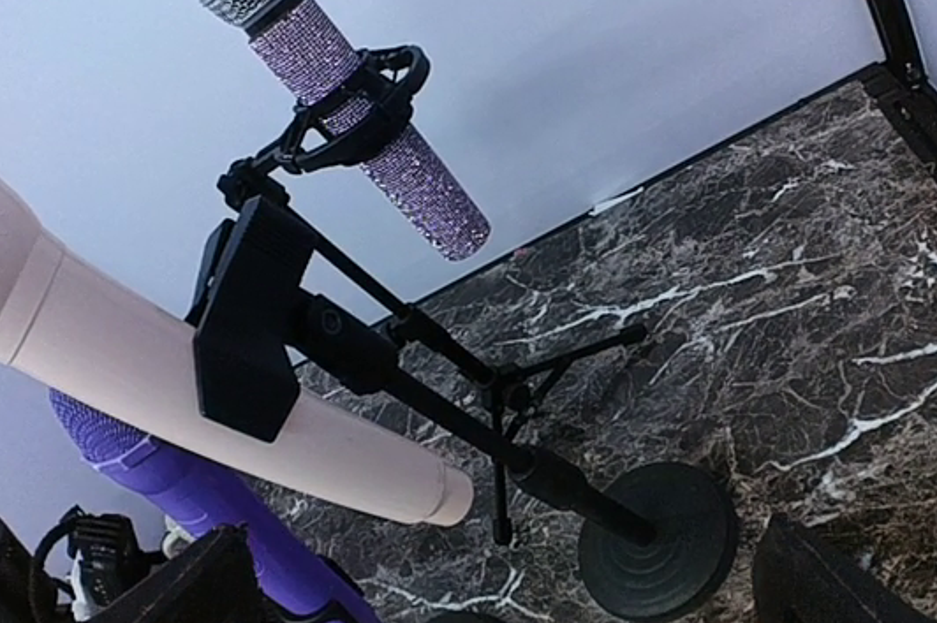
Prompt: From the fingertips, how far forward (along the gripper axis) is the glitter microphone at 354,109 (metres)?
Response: About 0.240 metres

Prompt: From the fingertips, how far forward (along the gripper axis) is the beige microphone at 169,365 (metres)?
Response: About 0.050 metres

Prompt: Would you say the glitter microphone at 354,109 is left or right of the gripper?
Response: Left

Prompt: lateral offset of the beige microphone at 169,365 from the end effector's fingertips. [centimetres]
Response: Left 8.7 centimetres

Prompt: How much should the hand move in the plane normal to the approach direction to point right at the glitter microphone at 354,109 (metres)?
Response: Left 0.079 metres / up 0.028 metres

